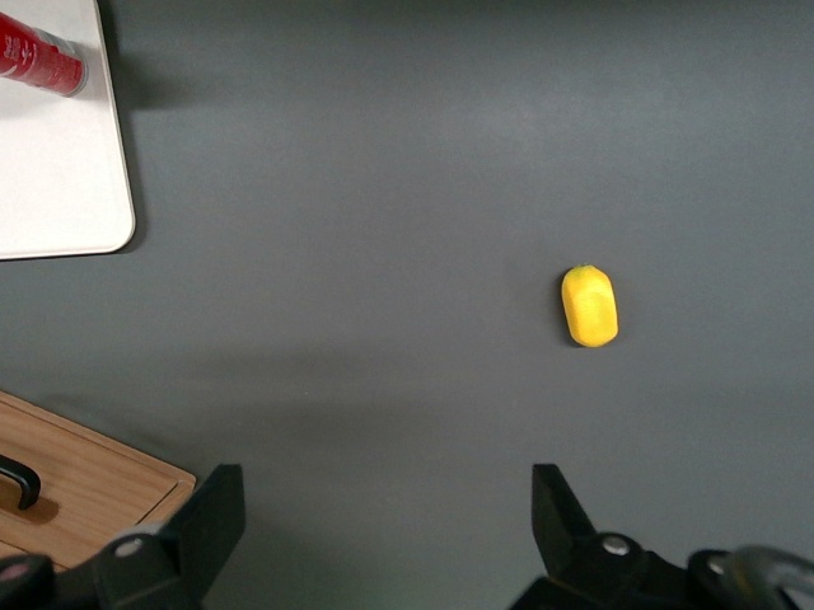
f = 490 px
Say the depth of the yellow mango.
46.1 cm
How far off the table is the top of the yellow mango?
4.5 cm
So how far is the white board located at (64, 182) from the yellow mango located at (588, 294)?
53.8 cm
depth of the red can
40.5 cm
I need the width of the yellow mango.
4.5 cm
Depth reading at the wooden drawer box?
48.1 cm
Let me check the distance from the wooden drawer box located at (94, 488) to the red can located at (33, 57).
39.6 cm
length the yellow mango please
7.8 cm
